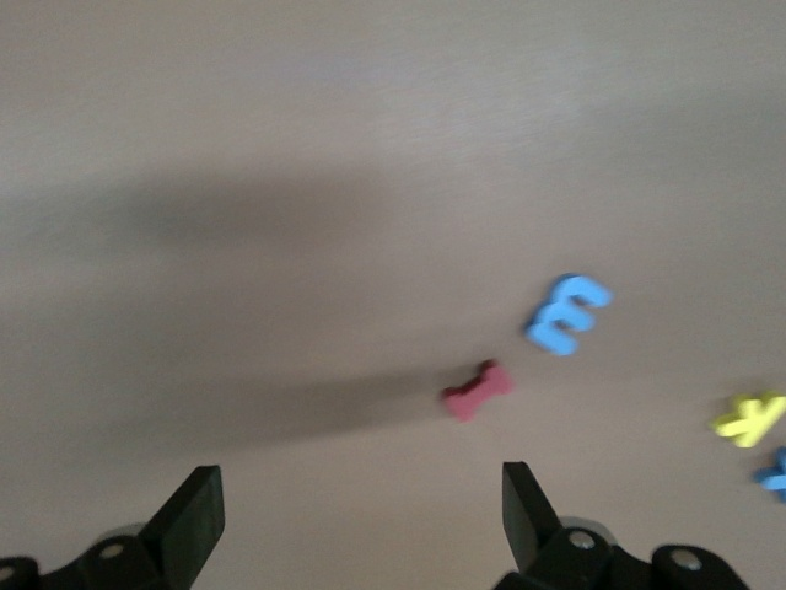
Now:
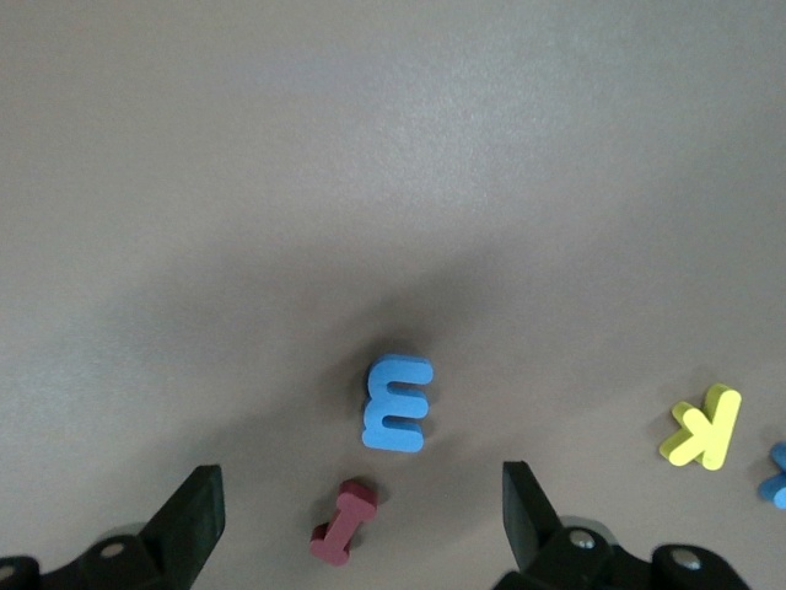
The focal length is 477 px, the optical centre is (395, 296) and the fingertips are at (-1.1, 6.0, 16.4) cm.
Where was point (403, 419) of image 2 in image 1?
[566, 327]
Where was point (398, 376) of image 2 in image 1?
[582, 293]
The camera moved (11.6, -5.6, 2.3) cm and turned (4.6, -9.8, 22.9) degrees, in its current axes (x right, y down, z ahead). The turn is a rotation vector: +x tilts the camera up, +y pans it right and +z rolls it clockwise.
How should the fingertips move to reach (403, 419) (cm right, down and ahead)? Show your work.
In image 1: (566, 327)
Lens distortion: small
With the camera's turn undone = (566, 327) rotated by (-4.6, 9.8, -22.9) degrees = (670, 277)
Disparity in x = 670 − 403 = 267 px
Pixels from centre = 670 − 395 = 275 px
Depth = (focal length × move right − pixels from centre × move ahead) ÷ disparity = (477 × 11.6 − 275 × 2.3) ÷ 267 = (5533.2 − 632.5) ÷ 267 = 4900.7 ÷ 267 = 18.4 cm
Right of the camera = (x − centre x) × depth ÷ focal length = (403 − 395) × 18.4 ÷ 477 = 0.3 cm
Down from the camera = (y − centre y) × depth ÷ focal length = (419 − 296) × 18.4 ÷ 477 = 4.7 cm
Offset = (right, down, depth) − fingertips = (0.3, 4.7, 18.4) − (-1.1, 6.0, 16.4) = (1.4, -1.3, 2.0) cm
Between the fingers? no
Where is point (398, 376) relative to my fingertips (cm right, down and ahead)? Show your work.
In image 1: (582, 293)
Lens distortion: small
With the camera's turn undone = (582, 293) rotated by (-4.6, 9.8, -22.9) degrees = (671, 236)
Disparity in x = 671 − 398 = 273 px
Pixels from centre = 671 − 395 = 276 px
Depth = (focal length × move right − pixels from centre × move ahead) ÷ disparity = (477 × 11.6 − 276 × 2.3) ÷ 273 = (5533.2 − 634.8) ÷ 273 = 4898.4 ÷ 273 = 17.9 cm
Right of the camera = (x − centre x) × depth ÷ focal length = (398 − 395) × 17.9 ÷ 477 = 0.1 cm
Down from the camera = (y − centre y) × depth ÷ focal length = (376 − 296) × 17.9 ÷ 477 = 3.0 cm
Offset = (right, down, depth) − fingertips = (0.1, 3.0, 17.9) − (-1.1, 6.0, 16.4) = (1.2, -3.0, 1.5) cm
Between the fingers? no
